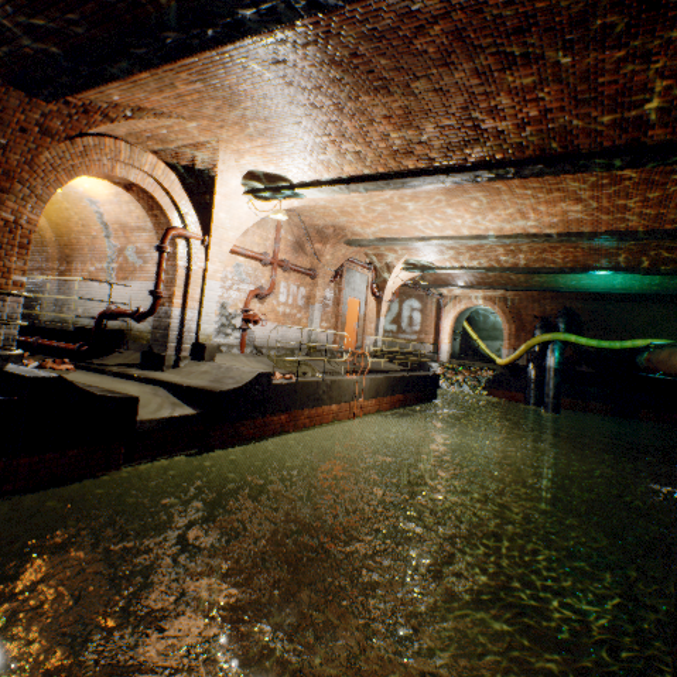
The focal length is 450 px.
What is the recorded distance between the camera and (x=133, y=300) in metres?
12.3

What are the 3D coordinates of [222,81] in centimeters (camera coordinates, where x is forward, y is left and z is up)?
(619, 168, 373)

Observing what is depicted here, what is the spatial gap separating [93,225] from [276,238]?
17.3ft

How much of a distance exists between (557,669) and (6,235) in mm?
13677

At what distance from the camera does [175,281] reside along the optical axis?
34.5 ft

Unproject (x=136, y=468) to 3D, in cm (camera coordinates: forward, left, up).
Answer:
(728, 319, -201)

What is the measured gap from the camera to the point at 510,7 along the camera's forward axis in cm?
439

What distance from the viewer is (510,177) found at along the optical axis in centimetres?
790

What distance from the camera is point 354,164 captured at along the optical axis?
8548mm

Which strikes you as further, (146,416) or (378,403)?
(378,403)

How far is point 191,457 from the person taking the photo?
8195 millimetres

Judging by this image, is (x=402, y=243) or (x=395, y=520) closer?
(x=402, y=243)

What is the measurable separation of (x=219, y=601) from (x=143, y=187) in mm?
8632

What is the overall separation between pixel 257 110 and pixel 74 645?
8.55m

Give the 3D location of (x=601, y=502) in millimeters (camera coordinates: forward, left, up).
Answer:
(20936, -11569, -7120)

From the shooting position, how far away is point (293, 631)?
977 cm

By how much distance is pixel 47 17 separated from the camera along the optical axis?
4.91 m

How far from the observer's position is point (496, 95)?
6122 millimetres

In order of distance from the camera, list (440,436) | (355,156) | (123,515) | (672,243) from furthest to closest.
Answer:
(440,436)
(672,243)
(355,156)
(123,515)

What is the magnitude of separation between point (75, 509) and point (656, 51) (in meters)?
9.50

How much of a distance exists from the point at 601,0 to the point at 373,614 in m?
11.9

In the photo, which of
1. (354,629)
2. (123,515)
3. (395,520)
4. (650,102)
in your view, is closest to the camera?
(650,102)

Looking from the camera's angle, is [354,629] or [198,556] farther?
[354,629]
